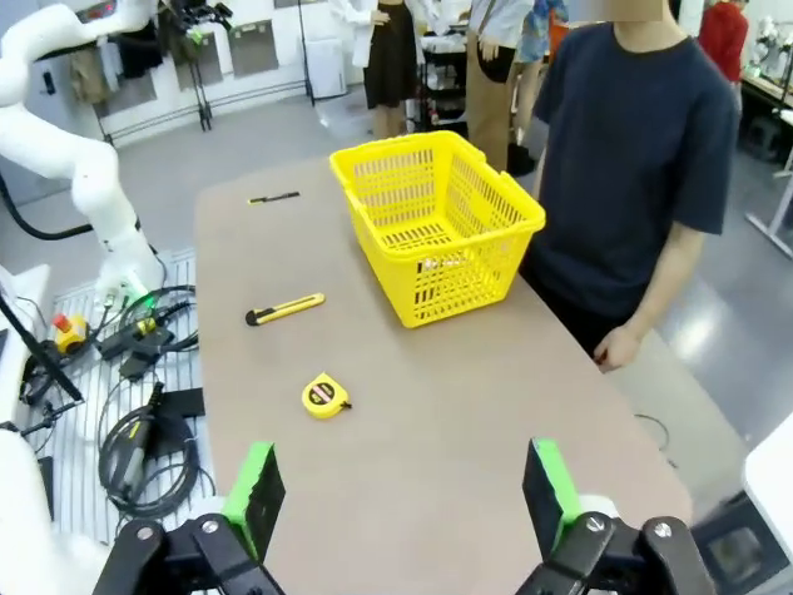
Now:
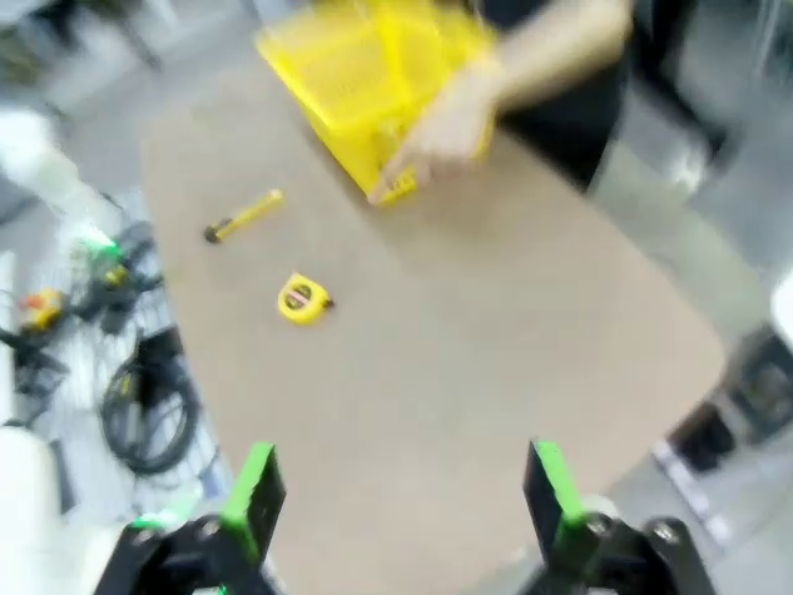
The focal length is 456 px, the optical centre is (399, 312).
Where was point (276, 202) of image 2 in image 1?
[317, 304]
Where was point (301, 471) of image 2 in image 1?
[293, 546]
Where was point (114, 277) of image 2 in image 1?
[144, 328]
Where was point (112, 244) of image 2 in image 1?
[149, 297]
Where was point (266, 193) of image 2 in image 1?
[309, 295]
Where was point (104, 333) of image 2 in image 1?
[121, 377]
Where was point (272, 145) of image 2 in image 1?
[321, 251]
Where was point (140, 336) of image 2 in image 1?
[158, 390]
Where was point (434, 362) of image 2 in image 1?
[432, 476]
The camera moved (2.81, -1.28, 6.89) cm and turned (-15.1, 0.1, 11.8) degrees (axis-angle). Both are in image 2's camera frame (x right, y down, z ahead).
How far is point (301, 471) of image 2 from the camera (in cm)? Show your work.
Match in image 1: (293, 546)
Lens distortion: too large to triangulate
Depth by eye ≈ 49.1 cm
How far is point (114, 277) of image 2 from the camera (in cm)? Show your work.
Match in image 1: (144, 328)
Lens distortion: too large to triangulate
Depth by eye ≈ 86.1 cm
